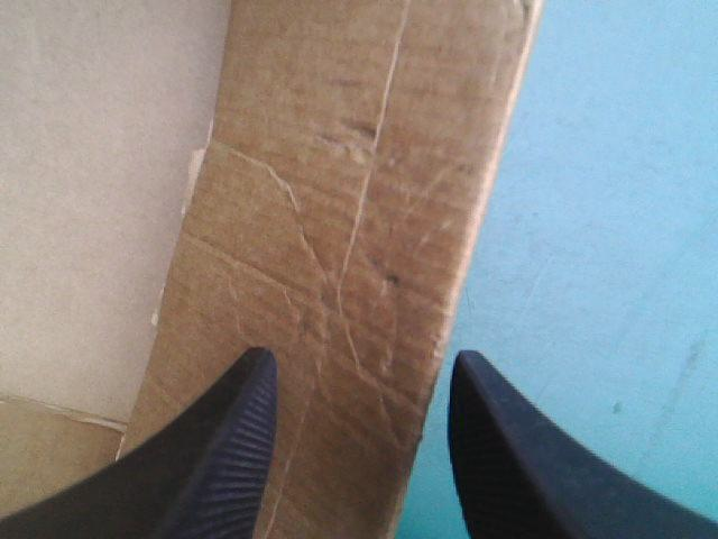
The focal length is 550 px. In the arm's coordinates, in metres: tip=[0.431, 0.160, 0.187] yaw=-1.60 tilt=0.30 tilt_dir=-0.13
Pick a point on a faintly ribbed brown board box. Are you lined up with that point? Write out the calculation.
Faintly ribbed brown board box: at (338, 168)
Spot straight below the gripper: (363, 382)
Gap right in the image ≈ -0.007 m
Gap up in the image ≈ 0.050 m
Image right, in the arm's axes = (cos(yaw), sin(yaw)) = (cos(-1.60), sin(-1.60)) = (-0.029, -1.000)
Image up, in the arm's axes = (-sin(yaw), cos(yaw)) = (1.000, -0.029)
Move = gap right · image right + gap up · image up = -0.007 · (-0.029, -1.000) + 0.050 · (1.000, -0.029) = (0.050, 0.006) m
New position = tip + move = (0.431, 0.160) + (0.050, 0.006) = (0.481, 0.166) m
Distance to move = √(0.050² + 0.006²) = 0.050 m
Lined up (within 0.02 m)? 0.050 ≥ 0.02, so no
